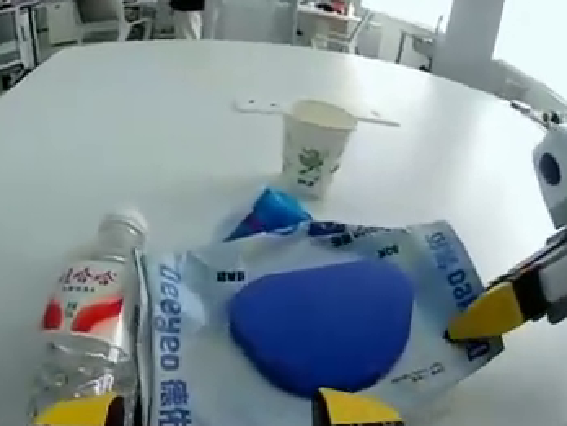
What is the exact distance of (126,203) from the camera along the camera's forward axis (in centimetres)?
29.1

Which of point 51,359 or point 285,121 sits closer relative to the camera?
point 51,359

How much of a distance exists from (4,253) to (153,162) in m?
0.186

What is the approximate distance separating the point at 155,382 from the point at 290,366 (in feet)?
0.223

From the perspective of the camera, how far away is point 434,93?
0.897 m

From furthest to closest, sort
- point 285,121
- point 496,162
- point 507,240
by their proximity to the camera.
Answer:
point 496,162
point 507,240
point 285,121

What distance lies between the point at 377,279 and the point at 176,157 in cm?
26.0

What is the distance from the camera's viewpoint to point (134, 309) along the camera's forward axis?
15.7cm

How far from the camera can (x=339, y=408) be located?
95 millimetres

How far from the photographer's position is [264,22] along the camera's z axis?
149.9 centimetres

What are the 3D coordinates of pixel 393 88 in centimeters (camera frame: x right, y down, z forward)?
(28.8, -31.3, 80.7)

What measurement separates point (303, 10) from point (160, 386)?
11.907ft

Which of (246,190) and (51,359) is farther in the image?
(246,190)

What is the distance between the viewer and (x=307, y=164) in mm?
321

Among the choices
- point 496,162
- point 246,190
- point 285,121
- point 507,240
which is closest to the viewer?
point 285,121

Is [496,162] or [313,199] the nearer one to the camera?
[313,199]

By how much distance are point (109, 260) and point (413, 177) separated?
38.1 cm

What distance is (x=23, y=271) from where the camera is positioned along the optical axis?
0.207m

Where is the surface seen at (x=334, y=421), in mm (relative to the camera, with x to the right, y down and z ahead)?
(18, 61, 89)

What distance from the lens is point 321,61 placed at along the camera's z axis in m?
0.891

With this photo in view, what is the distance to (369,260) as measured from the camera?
215mm

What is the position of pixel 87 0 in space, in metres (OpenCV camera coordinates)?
(-1.389, -1.689, 1.959)

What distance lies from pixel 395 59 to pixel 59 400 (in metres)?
3.931
